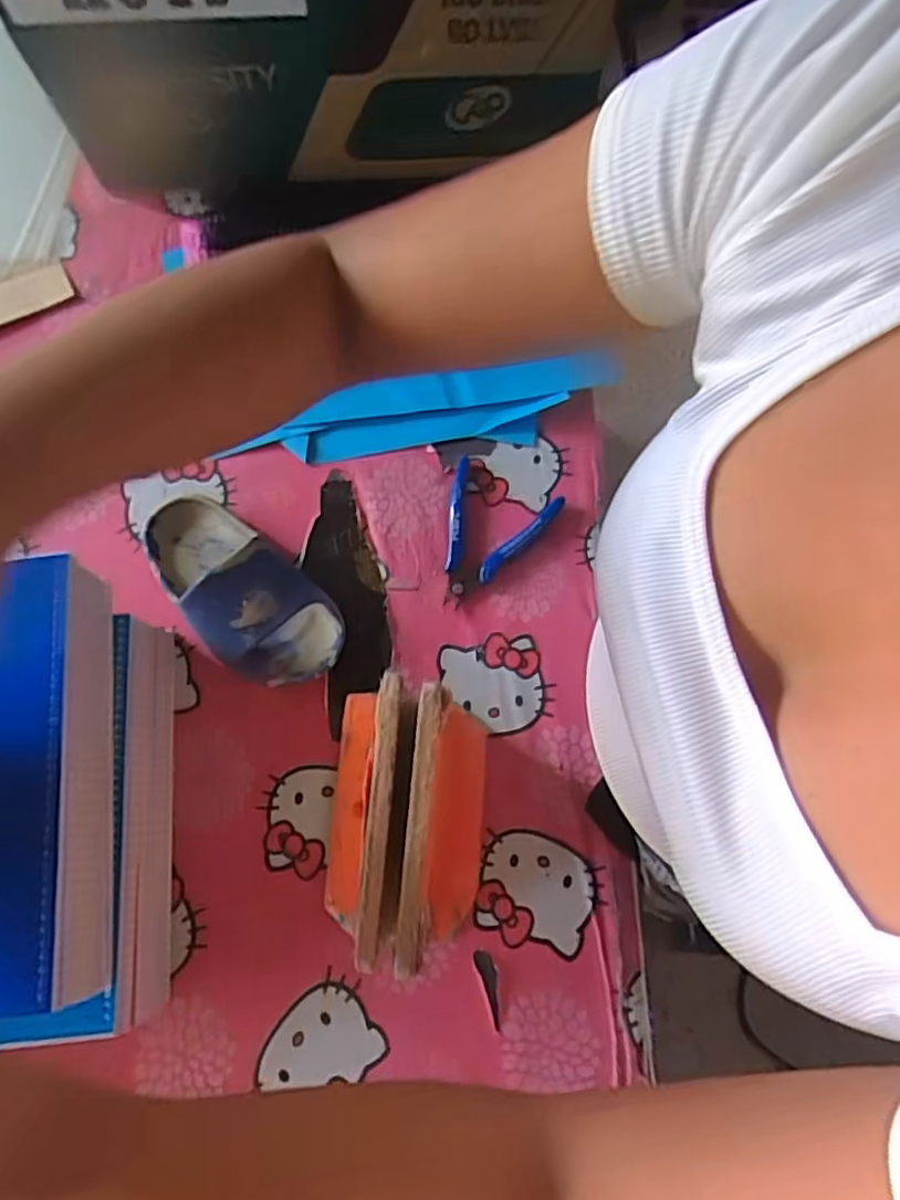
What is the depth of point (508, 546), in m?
0.535
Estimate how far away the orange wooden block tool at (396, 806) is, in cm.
43.5
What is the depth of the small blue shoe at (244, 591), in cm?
50.2
